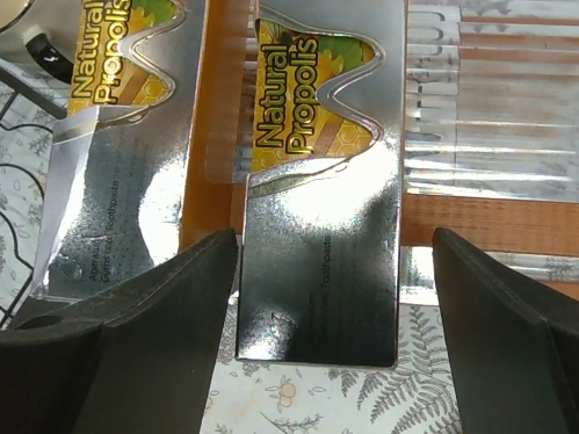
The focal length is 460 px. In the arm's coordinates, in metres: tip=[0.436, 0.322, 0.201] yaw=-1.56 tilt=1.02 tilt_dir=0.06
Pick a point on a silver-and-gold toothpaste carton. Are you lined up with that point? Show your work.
Silver-and-gold toothpaste carton: at (319, 259)
Spot straight below the gripper: (332, 238)
Gap right in the image ≈ -0.002 m
Gap up in the image ≈ -0.006 m
Image right, in the arm's axes = (cos(yaw), sin(yaw)) = (cos(-1.56), sin(-1.56)) = (0.011, -1.000)
Image up, in the arm's axes = (-sin(yaw), cos(yaw)) = (1.000, 0.011)
Move = gap right × image right + gap up × image up = -0.002 × (0.011, -1.000) + (-0.006) × (1.000, 0.011) = (-0.006, 0.002) m
Target = tip + move = (0.436, 0.322) + (-0.006, 0.002) = (0.430, 0.324) m
Length of the move = √((-0.006)² + 0.002²) = 0.006 m
Lined up (within 0.02 m)? 0.006 < 0.02, so yes
